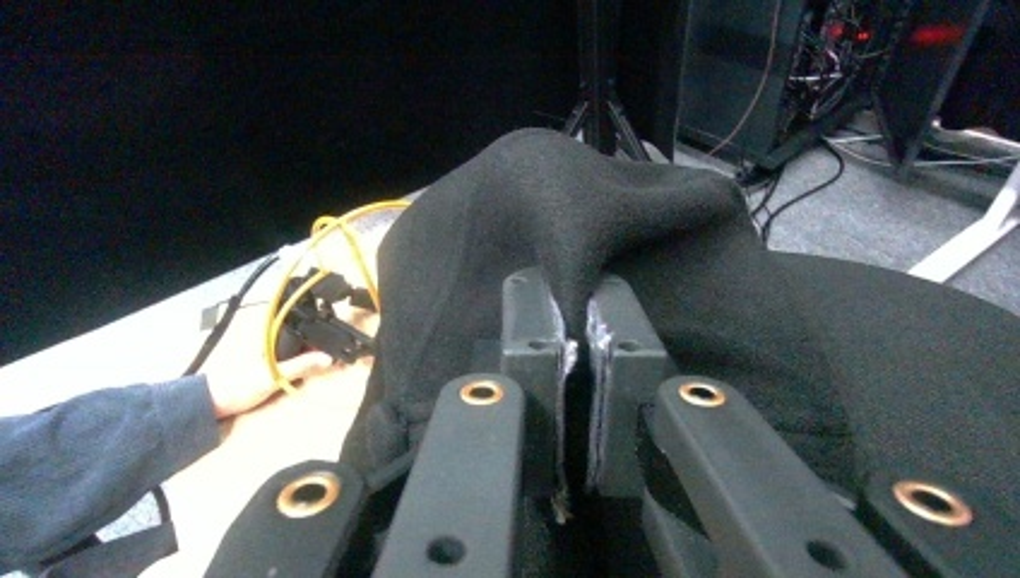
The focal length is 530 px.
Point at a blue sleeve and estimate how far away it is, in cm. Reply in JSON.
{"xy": [95, 451], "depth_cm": 45.4}
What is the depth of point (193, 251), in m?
1.376
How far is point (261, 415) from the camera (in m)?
0.547
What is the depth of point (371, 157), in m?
1.473
